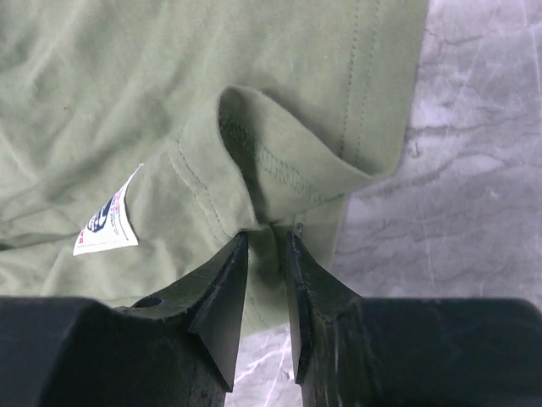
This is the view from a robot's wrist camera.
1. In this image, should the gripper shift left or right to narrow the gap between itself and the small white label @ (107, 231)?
Left
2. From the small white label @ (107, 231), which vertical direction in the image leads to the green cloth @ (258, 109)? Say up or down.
Up
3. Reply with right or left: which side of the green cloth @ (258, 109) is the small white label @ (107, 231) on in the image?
Left
